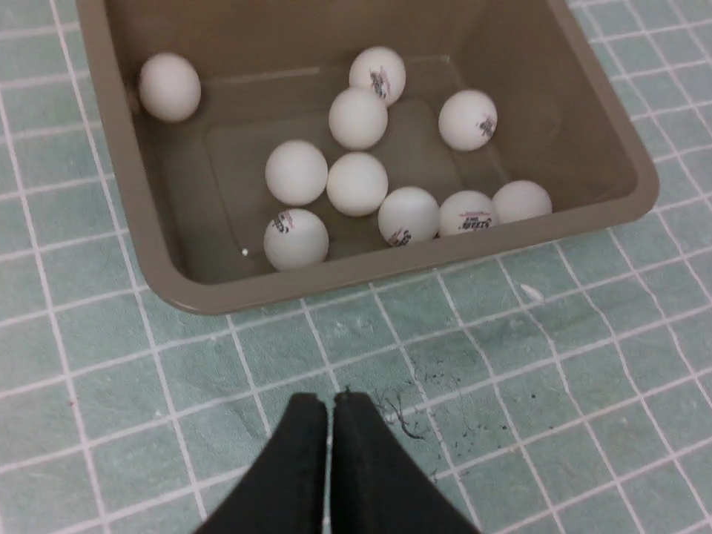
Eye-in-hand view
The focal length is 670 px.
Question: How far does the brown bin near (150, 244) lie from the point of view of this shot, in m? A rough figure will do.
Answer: 0.31 meters

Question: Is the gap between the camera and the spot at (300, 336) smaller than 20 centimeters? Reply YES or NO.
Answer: NO

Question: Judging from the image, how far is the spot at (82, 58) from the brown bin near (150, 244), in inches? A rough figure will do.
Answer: 8 inches

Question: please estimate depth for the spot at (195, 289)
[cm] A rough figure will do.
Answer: 31 centimeters

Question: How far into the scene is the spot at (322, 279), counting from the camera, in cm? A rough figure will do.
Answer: 33 centimeters

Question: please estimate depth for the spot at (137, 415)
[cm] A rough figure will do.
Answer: 36 centimeters

